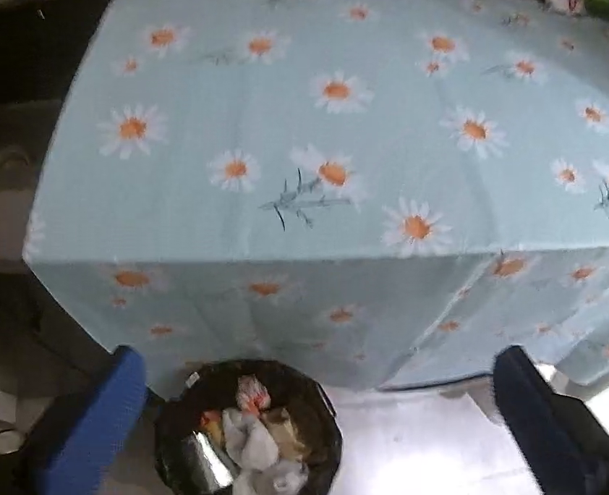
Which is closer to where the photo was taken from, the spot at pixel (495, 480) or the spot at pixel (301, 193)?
the spot at pixel (301, 193)
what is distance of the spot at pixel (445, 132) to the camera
about 378 millimetres
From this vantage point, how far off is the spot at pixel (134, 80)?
about 381 millimetres
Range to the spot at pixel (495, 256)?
about 330 millimetres
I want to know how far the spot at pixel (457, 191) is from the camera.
about 345 millimetres
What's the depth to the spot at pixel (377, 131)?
about 370 millimetres
